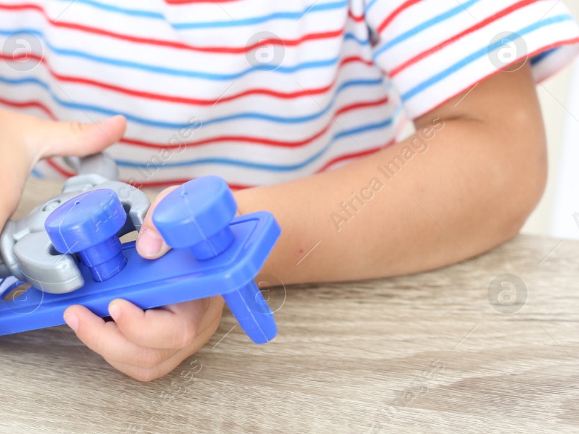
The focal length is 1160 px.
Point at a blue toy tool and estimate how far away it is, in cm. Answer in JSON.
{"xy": [117, 266], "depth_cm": 51.9}
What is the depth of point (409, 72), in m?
0.68
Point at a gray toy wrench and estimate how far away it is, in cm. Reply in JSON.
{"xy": [36, 242], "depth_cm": 52.7}
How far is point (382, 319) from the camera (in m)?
0.57
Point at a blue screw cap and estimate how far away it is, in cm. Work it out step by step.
Pixel: (90, 231)
Opposite edges: (73, 198), (113, 274)
Size in pixels = sqrt((113 - 73)^2 + (274 - 198)^2) = 86 px
True size: about 3.7 cm
Depth = focal length * true size / size in pixels = 1160 * 3.7 / 86 = 49.9 cm
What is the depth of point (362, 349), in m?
0.55
